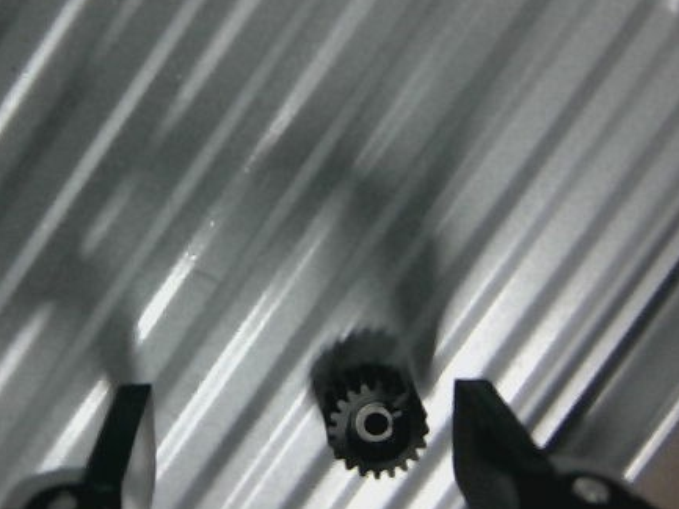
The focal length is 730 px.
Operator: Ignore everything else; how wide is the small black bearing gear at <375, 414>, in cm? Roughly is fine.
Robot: It's about 2 centimetres across.
